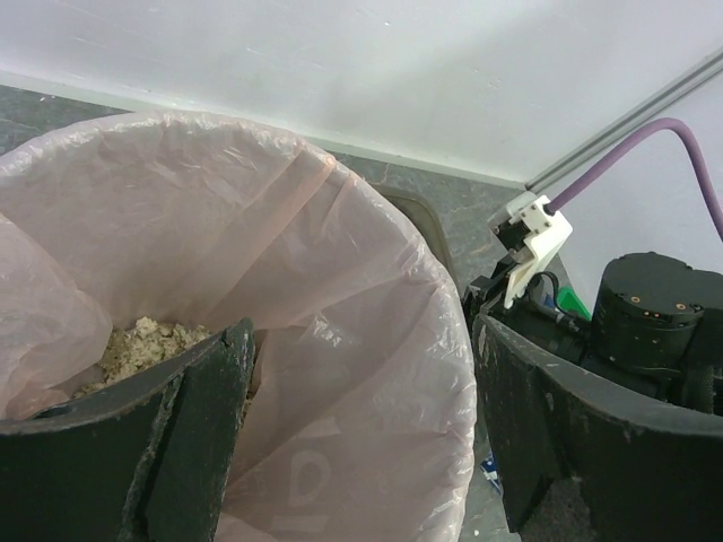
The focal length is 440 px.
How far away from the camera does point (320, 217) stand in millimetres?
281

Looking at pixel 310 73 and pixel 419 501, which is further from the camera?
pixel 310 73

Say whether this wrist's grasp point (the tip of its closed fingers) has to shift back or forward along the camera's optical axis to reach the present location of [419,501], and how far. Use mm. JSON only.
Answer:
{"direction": "forward", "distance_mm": 64}

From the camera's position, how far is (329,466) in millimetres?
284

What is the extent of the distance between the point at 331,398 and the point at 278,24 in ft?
1.391

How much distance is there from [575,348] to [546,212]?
0.098 metres

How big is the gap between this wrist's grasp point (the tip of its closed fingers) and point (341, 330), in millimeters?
157

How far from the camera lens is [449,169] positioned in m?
0.842

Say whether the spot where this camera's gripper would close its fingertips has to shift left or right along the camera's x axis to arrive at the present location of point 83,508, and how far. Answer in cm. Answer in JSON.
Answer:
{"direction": "left", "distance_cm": 3.9}

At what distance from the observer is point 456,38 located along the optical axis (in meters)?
0.586

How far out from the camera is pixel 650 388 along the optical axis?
27.5 cm

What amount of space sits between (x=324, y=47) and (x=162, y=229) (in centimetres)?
37.5

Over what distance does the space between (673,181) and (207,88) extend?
81.0cm

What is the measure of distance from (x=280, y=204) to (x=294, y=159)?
3.5cm

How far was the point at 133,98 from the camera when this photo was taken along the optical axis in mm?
524

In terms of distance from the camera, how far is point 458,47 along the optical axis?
1.973ft

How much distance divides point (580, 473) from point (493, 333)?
54 millimetres

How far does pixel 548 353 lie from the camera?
0.356 feet

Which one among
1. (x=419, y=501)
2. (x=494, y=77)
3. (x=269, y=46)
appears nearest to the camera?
(x=419, y=501)

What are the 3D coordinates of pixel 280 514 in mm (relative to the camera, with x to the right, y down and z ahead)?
(-58, 160, 291)

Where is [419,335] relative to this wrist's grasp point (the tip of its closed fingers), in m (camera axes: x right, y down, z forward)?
(0.033, 0.019, 0.115)

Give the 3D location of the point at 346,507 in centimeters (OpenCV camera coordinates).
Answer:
(-1.3, 13.4, 25.1)

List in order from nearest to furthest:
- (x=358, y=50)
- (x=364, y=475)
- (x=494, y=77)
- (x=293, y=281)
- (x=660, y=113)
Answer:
1. (x=364, y=475)
2. (x=293, y=281)
3. (x=358, y=50)
4. (x=494, y=77)
5. (x=660, y=113)

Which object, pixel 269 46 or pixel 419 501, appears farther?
pixel 269 46

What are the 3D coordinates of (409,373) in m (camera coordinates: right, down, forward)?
(0.024, 0.060, 0.261)

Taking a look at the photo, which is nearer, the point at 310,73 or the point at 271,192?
the point at 271,192

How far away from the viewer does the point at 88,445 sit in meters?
0.063
